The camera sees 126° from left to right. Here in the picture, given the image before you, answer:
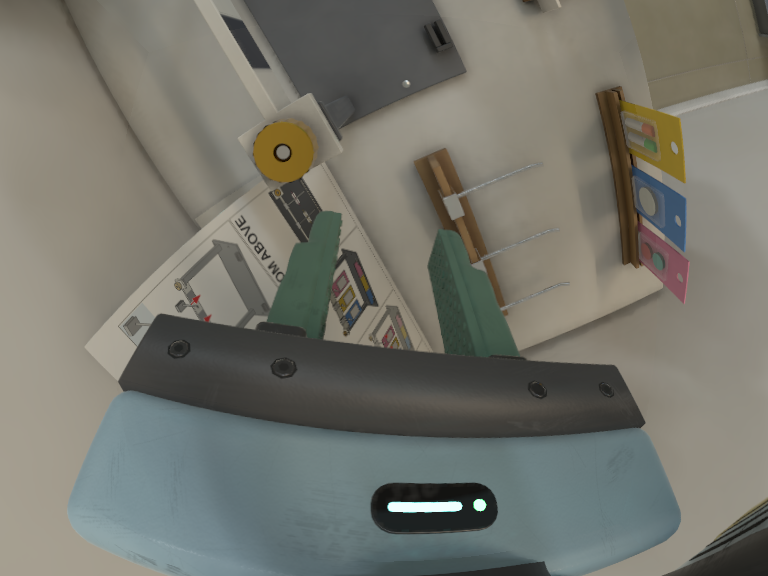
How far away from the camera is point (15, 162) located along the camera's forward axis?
0.576 feet

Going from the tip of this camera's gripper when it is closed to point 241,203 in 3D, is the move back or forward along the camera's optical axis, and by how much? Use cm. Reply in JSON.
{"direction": "forward", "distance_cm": 13.9}

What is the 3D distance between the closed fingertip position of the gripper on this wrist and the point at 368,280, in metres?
0.271

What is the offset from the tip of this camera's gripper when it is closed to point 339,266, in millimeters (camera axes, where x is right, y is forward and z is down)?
(-51, 233, -3)

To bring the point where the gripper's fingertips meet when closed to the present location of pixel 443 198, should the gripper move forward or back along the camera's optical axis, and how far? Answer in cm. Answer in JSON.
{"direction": "forward", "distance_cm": 18.4}

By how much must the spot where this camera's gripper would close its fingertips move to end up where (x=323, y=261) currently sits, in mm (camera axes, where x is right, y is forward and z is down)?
(-21, -40, 12)

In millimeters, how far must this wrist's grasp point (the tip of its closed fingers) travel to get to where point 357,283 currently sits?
258

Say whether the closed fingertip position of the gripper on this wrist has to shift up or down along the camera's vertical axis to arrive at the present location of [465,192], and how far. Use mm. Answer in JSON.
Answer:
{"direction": "up", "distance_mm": 80}

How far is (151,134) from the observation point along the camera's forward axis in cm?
34.1

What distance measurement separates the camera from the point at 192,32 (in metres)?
0.276

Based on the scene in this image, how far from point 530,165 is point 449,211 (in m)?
0.105

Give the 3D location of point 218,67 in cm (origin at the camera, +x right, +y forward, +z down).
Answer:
(-18.5, 30.4, -24.6)

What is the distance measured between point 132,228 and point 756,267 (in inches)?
38.38

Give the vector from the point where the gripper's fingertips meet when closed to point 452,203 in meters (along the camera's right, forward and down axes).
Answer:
(0.067, 0.186, -0.064)

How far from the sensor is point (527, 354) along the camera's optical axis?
1.798 ft

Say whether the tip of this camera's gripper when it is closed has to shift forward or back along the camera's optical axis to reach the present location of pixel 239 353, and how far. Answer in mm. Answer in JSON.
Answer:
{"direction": "back", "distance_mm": 92}

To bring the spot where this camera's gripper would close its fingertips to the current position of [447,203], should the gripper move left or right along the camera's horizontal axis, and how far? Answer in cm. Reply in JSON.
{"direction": "right", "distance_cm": 6.2}

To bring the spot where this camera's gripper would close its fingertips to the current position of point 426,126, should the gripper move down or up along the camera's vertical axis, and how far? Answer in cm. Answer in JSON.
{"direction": "up", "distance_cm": 15.5}

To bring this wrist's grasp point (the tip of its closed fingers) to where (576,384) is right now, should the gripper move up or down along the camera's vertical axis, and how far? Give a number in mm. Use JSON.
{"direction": "down", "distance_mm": 43}
